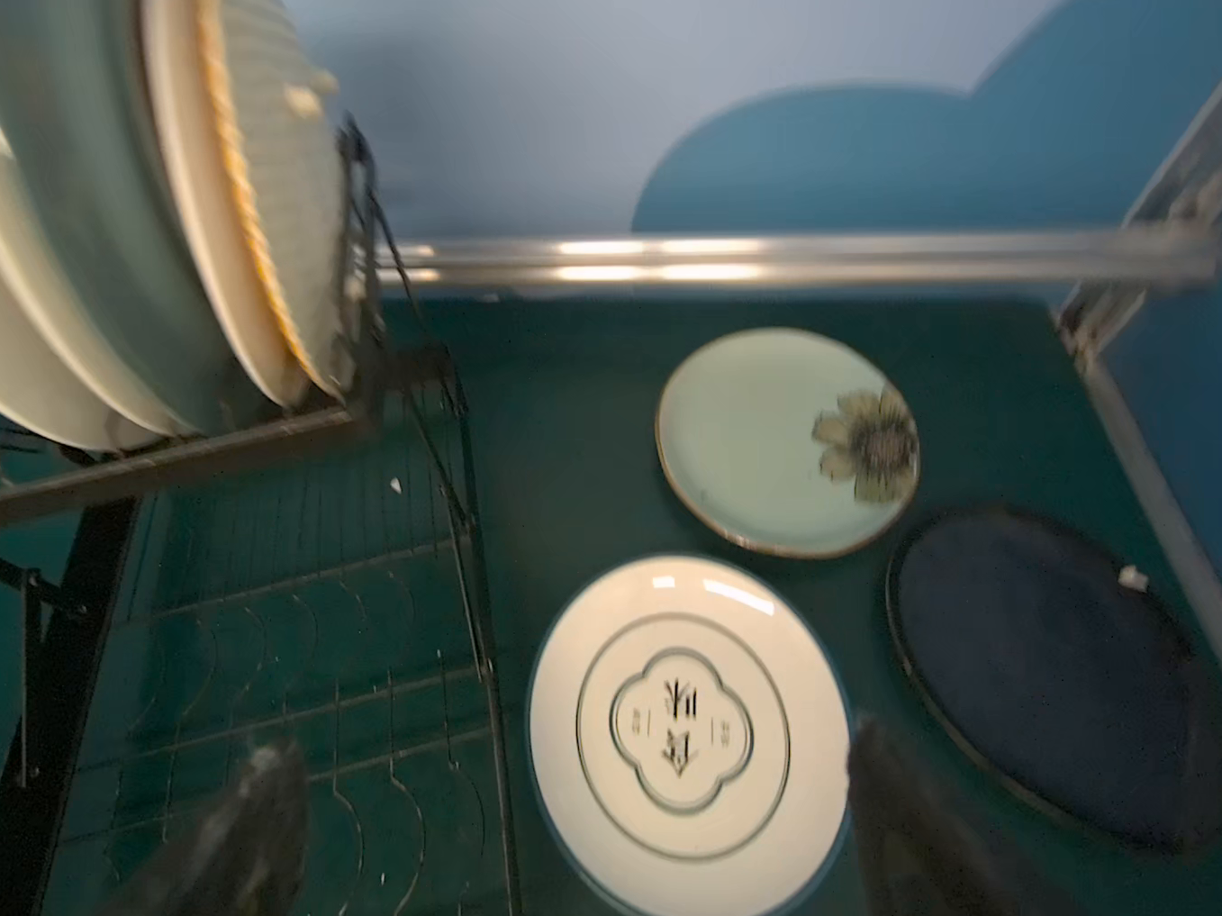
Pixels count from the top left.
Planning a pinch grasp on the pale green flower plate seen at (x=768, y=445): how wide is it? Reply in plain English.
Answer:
Approximately 196 mm.
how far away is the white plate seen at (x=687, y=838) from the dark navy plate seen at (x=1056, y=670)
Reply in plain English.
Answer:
My estimate is 246 mm.
